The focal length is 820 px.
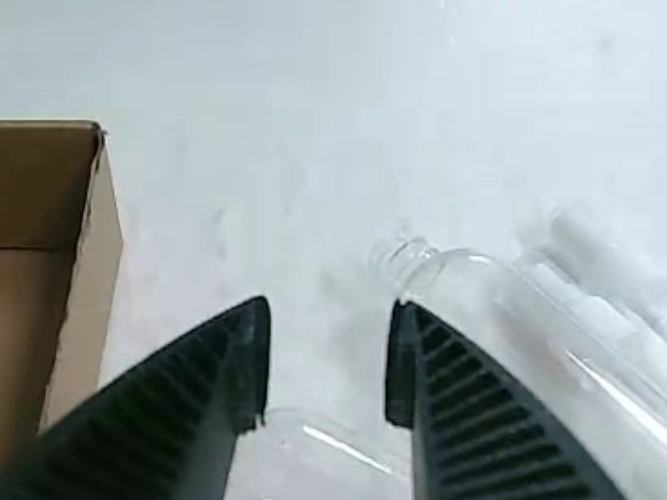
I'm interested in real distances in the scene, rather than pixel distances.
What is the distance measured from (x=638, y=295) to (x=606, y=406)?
1.69 inches

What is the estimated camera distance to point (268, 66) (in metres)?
0.347

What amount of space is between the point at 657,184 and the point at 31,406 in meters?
0.226

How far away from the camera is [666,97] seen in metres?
0.337

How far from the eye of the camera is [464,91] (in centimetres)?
33.7

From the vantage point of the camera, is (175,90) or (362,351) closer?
(362,351)

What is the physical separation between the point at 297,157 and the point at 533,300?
0.336ft

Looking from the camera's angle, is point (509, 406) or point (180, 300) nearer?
point (509, 406)

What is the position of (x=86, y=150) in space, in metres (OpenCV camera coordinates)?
(-0.071, -0.029, 0.232)

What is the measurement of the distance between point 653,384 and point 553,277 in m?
0.045

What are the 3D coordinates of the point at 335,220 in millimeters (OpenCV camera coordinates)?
(1, -10, 287)

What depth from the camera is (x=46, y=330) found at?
0.254 meters

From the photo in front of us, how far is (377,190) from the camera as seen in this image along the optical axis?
0.298m

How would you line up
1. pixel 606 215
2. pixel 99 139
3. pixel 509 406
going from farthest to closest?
pixel 606 215
pixel 99 139
pixel 509 406

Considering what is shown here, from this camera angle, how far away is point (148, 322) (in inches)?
10.15

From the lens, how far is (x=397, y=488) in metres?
0.226

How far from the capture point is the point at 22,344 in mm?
250

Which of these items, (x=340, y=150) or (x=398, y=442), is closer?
(x=398, y=442)

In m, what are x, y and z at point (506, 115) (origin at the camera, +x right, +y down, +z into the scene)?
(0.069, -0.054, 0.328)

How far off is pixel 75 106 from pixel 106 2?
0.253 feet

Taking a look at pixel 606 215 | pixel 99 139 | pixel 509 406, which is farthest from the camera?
pixel 606 215

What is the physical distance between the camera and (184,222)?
28.6 centimetres

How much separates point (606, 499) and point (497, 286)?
0.180 meters
